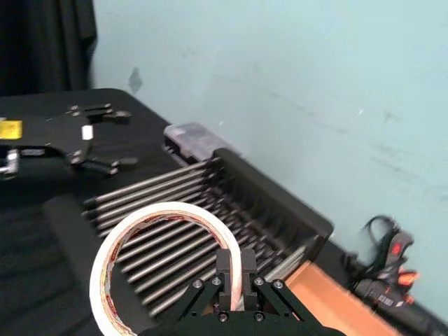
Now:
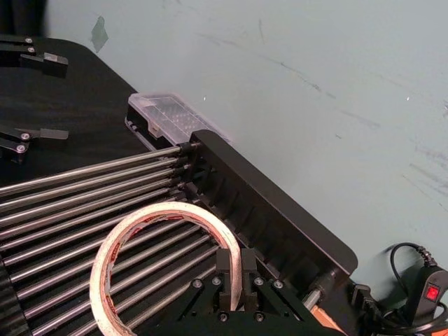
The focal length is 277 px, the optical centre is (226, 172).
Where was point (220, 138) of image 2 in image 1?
[233, 152]
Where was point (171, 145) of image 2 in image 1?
[199, 161]
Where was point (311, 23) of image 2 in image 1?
[290, 64]
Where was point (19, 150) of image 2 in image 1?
[112, 172]
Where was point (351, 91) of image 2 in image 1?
[323, 109]
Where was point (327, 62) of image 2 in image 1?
[304, 90]
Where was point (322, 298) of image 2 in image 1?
[306, 250]
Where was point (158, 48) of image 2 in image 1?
[183, 88]
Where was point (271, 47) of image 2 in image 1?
[265, 82]
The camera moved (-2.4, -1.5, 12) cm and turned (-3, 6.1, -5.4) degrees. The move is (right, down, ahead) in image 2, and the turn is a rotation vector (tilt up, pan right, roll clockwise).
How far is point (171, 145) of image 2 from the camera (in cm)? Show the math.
In image 1: (199, 161)
Lens distortion: small
Without the rotation = (199, 161) rotated by (3, -6.1, 5.4) degrees = (171, 142)
Parallax in y = 142 - 145 = -3 px, too small to triangulate
Estimated depth: about 37.7 cm
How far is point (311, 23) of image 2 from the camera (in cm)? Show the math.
In image 1: (290, 64)
Lens distortion: small
Without the rotation = (290, 64) rotated by (3, -6.1, 5.4) degrees = (271, 55)
Parallax in x = 271 - 311 = -40 px
Pixels from centre = 271 - 226 = 45 px
Depth = (focal length * move right - pixels from centre * move ahead) / parallax = (277 * (-2.4) - 45 * 12) / (-40) = (-664.8 - 540) / (-40) = -1204.8 / (-40) = 30.1 cm
